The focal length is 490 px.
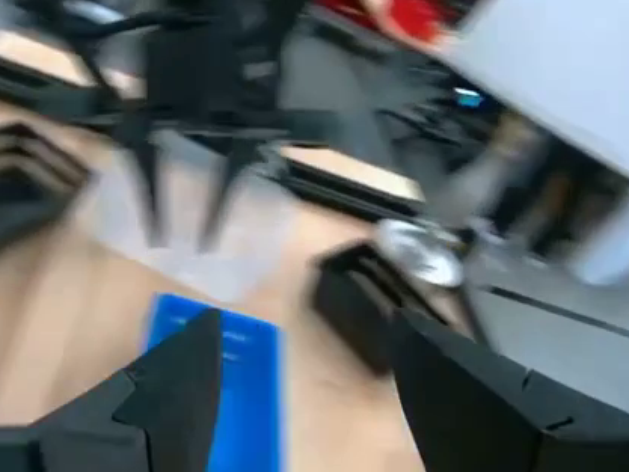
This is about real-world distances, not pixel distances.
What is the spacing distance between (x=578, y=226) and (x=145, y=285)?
3597 mm

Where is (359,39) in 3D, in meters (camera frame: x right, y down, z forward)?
(0.386, -1.754, 4.457)

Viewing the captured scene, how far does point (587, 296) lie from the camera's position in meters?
3.05

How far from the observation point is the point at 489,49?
0.50 m

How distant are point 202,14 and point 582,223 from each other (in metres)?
3.72

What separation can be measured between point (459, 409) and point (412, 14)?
8.623 ft

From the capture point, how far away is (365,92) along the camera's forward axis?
375.3 centimetres

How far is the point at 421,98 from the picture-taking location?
3.82 m

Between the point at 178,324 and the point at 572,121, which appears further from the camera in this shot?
the point at 572,121

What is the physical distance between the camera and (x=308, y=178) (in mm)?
744

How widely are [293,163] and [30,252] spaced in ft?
1.35

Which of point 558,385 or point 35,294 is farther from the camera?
point 35,294

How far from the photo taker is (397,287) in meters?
0.61

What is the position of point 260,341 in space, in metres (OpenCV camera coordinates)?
(-0.050, 0.094, 0.432)

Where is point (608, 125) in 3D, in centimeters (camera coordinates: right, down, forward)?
(26.1, -9.9, 46.9)

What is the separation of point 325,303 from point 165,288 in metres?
0.18

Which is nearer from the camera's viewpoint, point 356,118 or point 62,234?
point 62,234

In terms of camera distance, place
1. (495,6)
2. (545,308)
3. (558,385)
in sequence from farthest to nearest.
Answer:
(545,308) > (495,6) > (558,385)

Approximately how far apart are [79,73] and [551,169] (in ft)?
10.79

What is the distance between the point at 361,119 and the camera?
3.31m

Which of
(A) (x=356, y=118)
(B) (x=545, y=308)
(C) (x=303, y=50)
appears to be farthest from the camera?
(C) (x=303, y=50)

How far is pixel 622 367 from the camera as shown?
262.5 centimetres

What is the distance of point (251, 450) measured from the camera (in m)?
0.37
